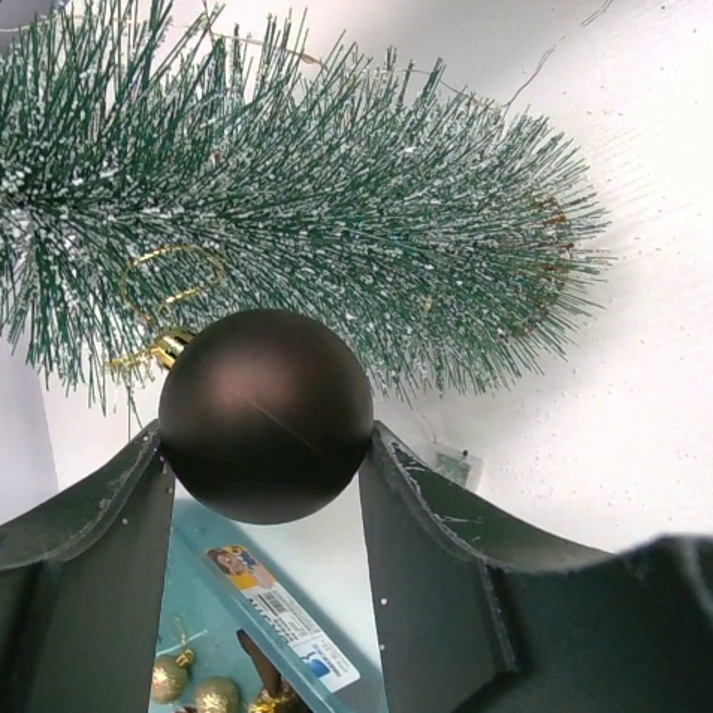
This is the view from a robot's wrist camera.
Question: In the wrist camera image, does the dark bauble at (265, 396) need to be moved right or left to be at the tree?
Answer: left

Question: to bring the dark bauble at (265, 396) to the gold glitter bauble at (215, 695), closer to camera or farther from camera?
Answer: farther

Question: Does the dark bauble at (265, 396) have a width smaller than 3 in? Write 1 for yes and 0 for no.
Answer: 1

